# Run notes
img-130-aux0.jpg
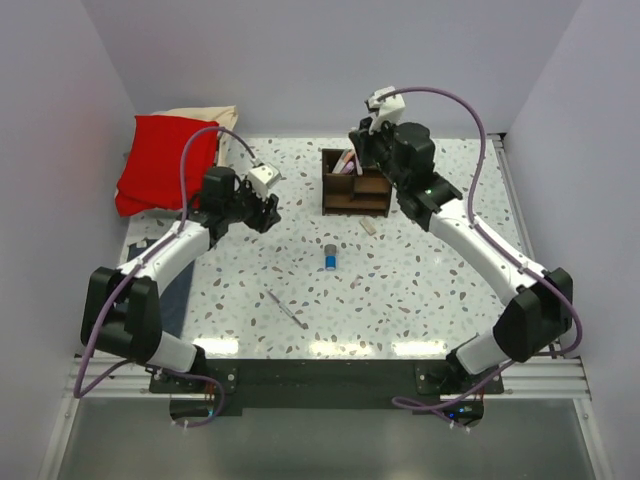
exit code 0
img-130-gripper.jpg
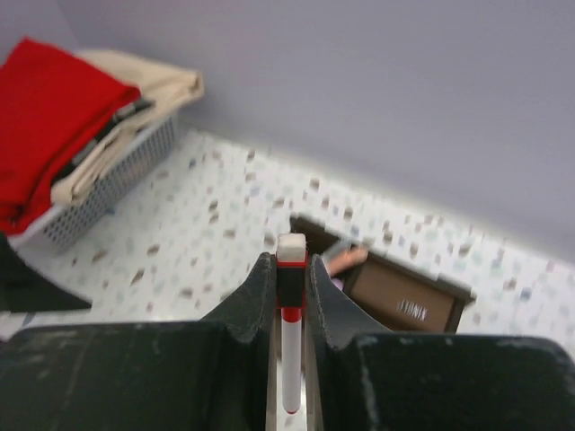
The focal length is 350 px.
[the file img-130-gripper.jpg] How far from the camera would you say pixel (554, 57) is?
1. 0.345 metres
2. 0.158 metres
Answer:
1
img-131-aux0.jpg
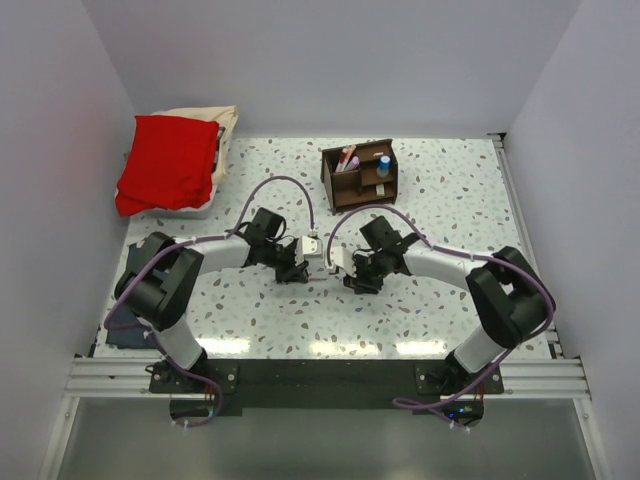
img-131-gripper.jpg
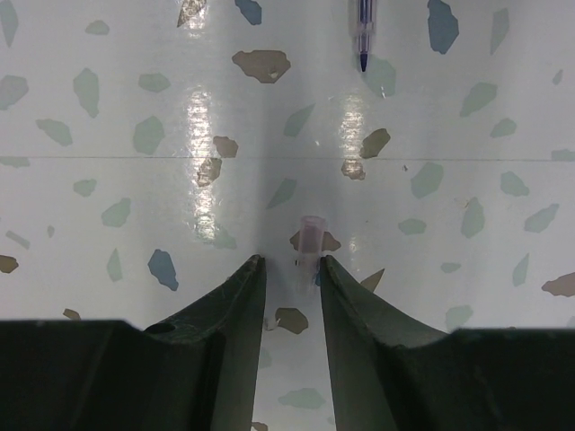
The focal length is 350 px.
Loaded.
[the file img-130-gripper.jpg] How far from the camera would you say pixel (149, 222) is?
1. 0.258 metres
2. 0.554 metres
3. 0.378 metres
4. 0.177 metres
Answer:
2
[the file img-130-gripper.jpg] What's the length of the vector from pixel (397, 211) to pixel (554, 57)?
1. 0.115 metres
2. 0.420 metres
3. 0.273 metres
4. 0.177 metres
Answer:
3
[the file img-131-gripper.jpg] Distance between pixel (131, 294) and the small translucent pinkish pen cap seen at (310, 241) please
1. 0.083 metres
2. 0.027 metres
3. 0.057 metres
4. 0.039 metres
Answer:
1
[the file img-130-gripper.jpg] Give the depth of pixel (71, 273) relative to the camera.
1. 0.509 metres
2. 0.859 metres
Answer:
1
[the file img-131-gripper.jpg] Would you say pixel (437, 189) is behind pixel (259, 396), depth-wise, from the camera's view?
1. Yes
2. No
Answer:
2
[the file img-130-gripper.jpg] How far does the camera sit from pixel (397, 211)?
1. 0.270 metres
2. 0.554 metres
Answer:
2
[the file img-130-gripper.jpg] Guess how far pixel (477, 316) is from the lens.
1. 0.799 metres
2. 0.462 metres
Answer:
2
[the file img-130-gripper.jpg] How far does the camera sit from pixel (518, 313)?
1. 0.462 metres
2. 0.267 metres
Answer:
1
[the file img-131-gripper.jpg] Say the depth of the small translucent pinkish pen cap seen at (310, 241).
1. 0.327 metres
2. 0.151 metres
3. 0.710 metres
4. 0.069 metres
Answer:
2
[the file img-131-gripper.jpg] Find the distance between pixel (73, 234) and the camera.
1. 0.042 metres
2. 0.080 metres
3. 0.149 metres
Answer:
3
